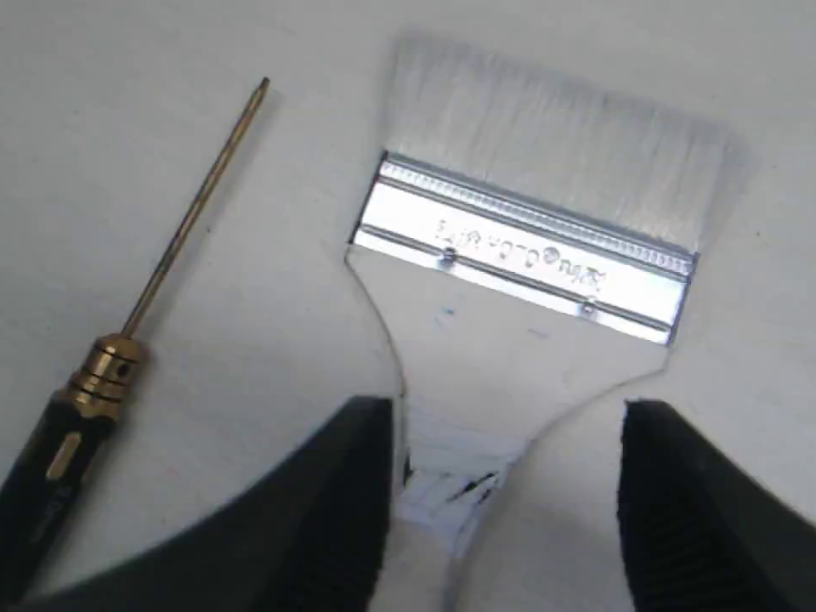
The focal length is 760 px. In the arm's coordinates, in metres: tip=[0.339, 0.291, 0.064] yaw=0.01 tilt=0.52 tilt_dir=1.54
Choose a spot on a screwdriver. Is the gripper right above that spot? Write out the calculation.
Screwdriver: pixel (38, 494)
Going straight down, the gripper lands at: (493, 429)
Error right in the image: about -0.116 m
Error up in the image: about -0.019 m
Image right, in the arm's axes = (cos(yaw), sin(yaw)) = (cos(0.01), sin(0.01)) = (1.000, 0.010)
Image up, in the arm's axes = (-sin(yaw), cos(yaw)) = (-0.010, 1.000)
Move = error right * image right + error up * image up = -0.116 * (1.000, 0.010) + (-0.019) * (-0.010, 1.000) = (-0.116, -0.020) m
Goal = tip + move = (0.339, 0.291) + (-0.116, -0.020) = (0.223, 0.271) m
Distance to move = sqrt((-0.116)^2 + (-0.020)^2) = 0.118 m
Lined up (within 0.02 m)? 0.118 >= 0.02, so no
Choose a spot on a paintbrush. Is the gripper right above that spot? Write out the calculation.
Paintbrush: pixel (522, 253)
Going straight down, the gripper lands at: (493, 429)
Error right in the image: about 0.006 m
Error up in the image: about 0.050 m
Image right, in the arm's axes = (cos(yaw), sin(yaw)) = (cos(0.01), sin(0.01)) = (1.000, 0.010)
Image up, in the arm's axes = (-sin(yaw), cos(yaw)) = (-0.010, 1.000)
Move = error right * image right + error up * image up = 0.006 * (1.000, 0.010) + 0.050 * (-0.010, 1.000) = (0.005, 0.050) m
Goal = tip + move = (0.339, 0.291) + (0.005, 0.050) = (0.344, 0.341) m
Distance to move = sqrt(0.005^2 + 0.050^2) = 0.050 m
Lined up (within 0.02 m)? 0.050 >= 0.02, so no
